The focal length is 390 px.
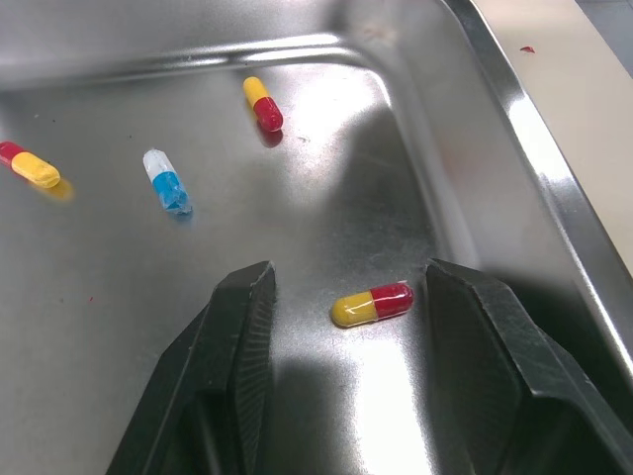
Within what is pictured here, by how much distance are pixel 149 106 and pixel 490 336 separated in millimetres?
121

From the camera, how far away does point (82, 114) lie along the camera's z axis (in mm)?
126

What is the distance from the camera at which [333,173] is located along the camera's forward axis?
116 mm

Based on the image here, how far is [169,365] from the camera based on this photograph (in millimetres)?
62

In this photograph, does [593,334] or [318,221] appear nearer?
[593,334]

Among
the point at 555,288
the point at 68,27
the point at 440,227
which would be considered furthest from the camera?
the point at 68,27

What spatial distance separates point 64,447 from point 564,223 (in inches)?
4.60

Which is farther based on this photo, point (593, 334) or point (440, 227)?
point (440, 227)

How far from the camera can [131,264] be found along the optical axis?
10.1 cm

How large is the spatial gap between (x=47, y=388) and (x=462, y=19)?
0.147 metres

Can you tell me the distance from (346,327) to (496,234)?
0.144 ft

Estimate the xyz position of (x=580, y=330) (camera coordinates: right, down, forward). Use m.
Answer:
(0.053, 0.018, 0.078)

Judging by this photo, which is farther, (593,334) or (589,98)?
(589,98)

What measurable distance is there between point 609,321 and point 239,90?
12.1cm

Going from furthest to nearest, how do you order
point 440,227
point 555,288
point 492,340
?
point 440,227 → point 555,288 → point 492,340

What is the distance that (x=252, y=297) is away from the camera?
0.073 meters

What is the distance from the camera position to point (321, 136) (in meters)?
0.123

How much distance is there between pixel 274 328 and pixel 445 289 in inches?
1.62

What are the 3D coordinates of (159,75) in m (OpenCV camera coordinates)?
(-0.055, -0.057, 0.134)

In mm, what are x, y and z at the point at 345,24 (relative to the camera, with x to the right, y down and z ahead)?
(10, -78, 139)

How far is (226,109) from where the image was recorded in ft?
0.419

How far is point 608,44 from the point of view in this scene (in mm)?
147

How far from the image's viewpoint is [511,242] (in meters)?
0.094
